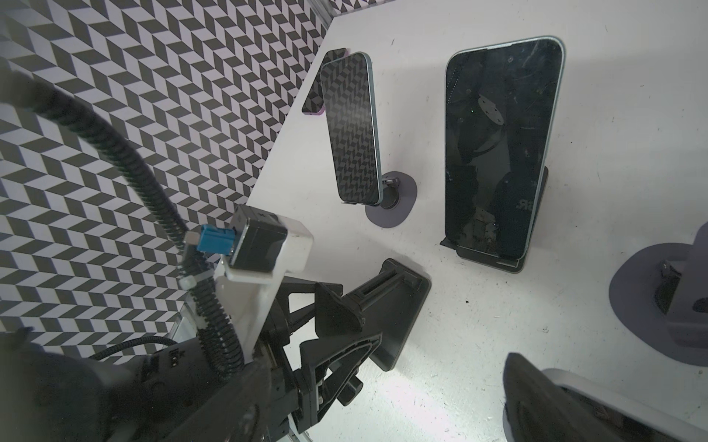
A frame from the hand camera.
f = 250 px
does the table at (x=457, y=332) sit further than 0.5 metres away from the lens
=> Nope.
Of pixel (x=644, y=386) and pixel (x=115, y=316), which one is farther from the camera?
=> Pixel (x=115, y=316), I'd say.
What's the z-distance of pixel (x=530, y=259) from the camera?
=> It's 0.252 metres away.
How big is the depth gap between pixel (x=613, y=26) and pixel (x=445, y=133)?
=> Looks like 0.081 metres.
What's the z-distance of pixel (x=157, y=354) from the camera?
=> Approximately 0.159 metres.
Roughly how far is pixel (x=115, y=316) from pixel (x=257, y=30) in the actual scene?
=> My estimate is 0.640 metres.
